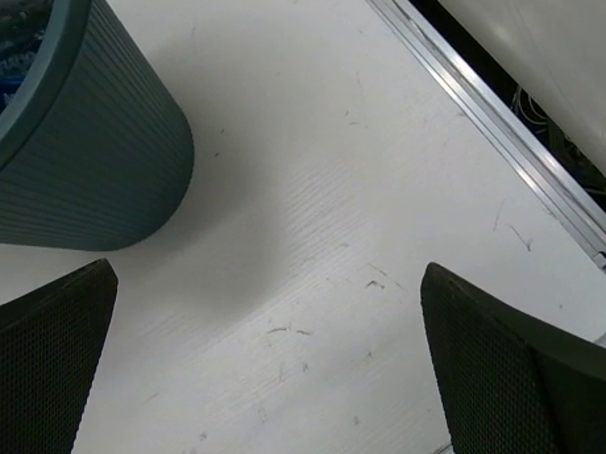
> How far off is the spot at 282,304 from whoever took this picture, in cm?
42.3 cm.
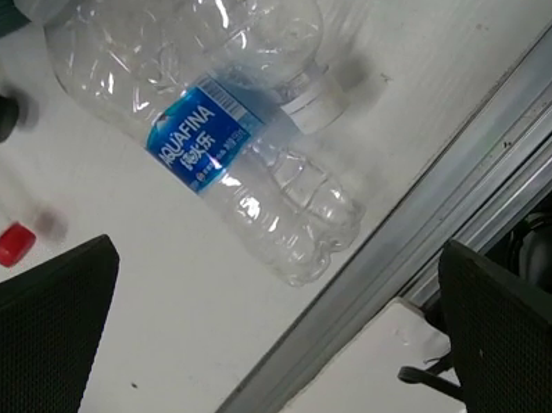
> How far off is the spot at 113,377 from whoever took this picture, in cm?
53.6 cm.
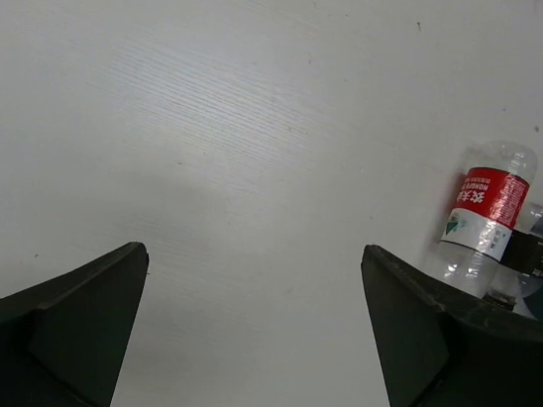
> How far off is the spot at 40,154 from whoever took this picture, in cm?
33.6 cm.
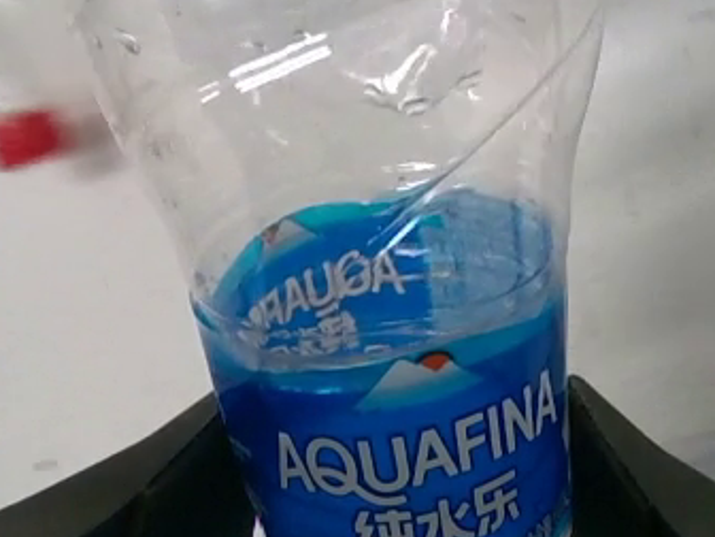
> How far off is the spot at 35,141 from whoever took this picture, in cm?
33.9 cm.
